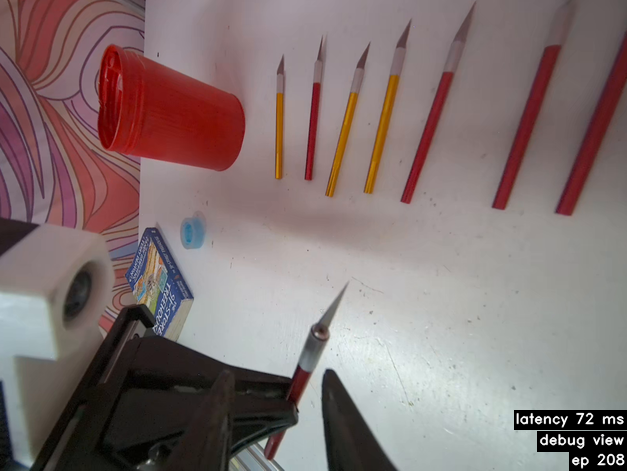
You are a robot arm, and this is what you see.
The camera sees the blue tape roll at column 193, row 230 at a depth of 416 mm.
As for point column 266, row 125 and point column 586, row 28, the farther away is point column 266, row 125.
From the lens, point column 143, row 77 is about 249 mm away.
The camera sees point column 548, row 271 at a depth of 191 mm.
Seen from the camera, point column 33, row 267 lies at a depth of 68 mm.
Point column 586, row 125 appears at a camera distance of 180 mm.
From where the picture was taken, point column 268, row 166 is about 335 mm away.
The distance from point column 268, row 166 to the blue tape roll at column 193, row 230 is 180 mm.
